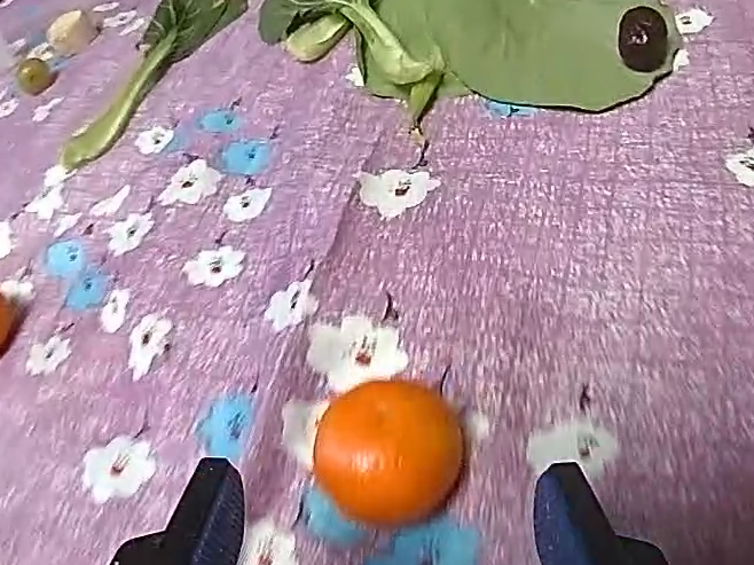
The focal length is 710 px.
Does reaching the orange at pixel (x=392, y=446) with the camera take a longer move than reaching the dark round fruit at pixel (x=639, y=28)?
no
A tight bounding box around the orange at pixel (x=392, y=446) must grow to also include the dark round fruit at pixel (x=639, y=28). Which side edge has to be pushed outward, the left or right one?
right
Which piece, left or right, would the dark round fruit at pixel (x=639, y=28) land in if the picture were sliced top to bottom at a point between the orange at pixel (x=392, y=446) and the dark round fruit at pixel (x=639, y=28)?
right
